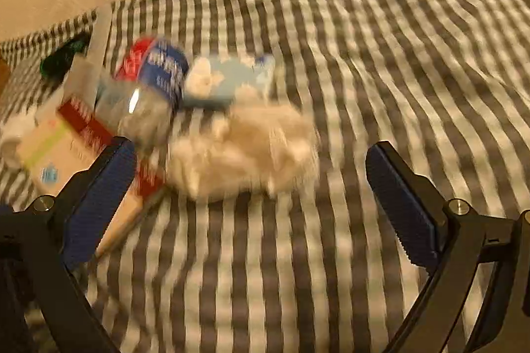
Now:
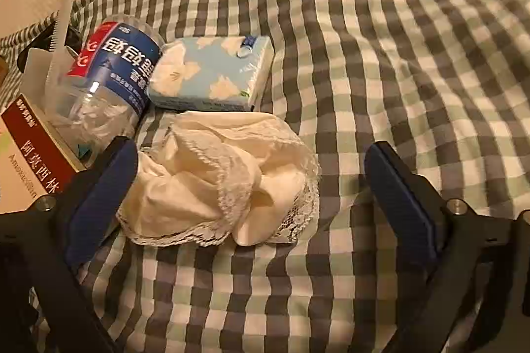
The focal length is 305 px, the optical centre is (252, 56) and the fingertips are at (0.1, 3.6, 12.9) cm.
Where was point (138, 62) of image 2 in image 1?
[175, 70]
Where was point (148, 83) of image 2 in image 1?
[182, 87]
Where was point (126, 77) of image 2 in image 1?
[166, 82]
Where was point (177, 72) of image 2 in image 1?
[206, 80]
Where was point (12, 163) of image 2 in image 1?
[72, 150]
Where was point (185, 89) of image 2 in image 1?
[215, 92]
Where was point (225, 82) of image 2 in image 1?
[246, 88]
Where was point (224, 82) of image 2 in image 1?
[246, 87]
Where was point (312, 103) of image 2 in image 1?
[309, 101]
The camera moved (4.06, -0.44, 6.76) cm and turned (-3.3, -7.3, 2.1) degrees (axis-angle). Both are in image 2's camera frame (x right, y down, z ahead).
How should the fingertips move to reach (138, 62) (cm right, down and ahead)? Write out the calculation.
Same point in image 1: (175, 70)
Lens distortion: small
With the camera's turn undone = (175, 70) rotated by (3.3, 7.3, -2.1) degrees = (216, 54)
Shift in x = 216 - 138 = 78 px
Pixels from centre = 216 - 252 = -36 px
Depth = (focal length · move right - pixels from centre · move ahead) / shift = (305 · 4.06 - (-36) · 6.76) / 78 = (1238.3 - (-243.36)) / 78 = 1481.66 / 78 = 19.0 cm
Right of the camera ≈ -7.5 cm
Down from the camera ≈ 0.4 cm
Offset = (right, down, depth) - fingertips = (-7.5, 0.4, 19.0) - (0.1, 3.6, 12.9) = (-7.6, -3.2, 6.1) cm
Between the fingers? no
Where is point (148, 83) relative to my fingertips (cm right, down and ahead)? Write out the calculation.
Same point in image 1: (182, 87)
Lens distortion: small
With the camera's turn undone = (182, 87) rotated by (3.3, 7.3, -2.1) degrees = (223, 71)
Shift in x = 223 - 148 = 75 px
Pixels from centre = 223 - 252 = -29 px
Depth = (focal length · move right - pixels from centre · move ahead) / shift = (305 · 4.06 - (-29) · 6.76) / 75 = (1238.3 - (-196.04)) / 75 = 1434.34 / 75 = 19.1 cm
Right of the camera ≈ -6.9 cm
Down from the camera ≈ 1.8 cm
Offset = (right, down, depth) - fingertips = (-6.9, 1.8, 19.1) - (0.1, 3.6, 12.9) = (-7.0, -1.8, 6.2) cm
Between the fingers? no
